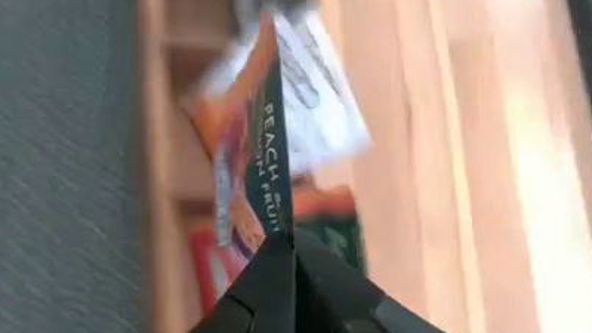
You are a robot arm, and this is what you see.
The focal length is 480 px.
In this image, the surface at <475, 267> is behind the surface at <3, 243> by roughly 13.0 cm.
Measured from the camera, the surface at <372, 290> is 7.8 cm away.
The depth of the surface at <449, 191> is 35.0 cm.
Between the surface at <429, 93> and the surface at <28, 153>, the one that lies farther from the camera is the surface at <429, 93>.
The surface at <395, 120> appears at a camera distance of 34.6 cm.
